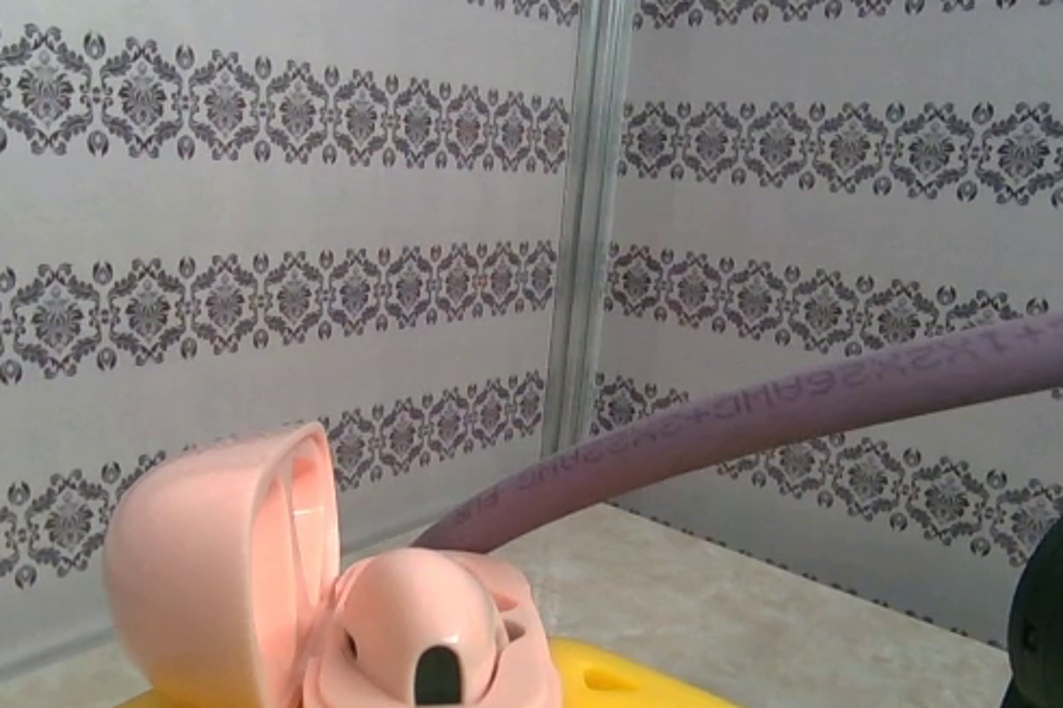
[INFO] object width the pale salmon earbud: 0.013m
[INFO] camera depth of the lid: 0.063m
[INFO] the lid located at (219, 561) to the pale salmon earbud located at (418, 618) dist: 0.016m
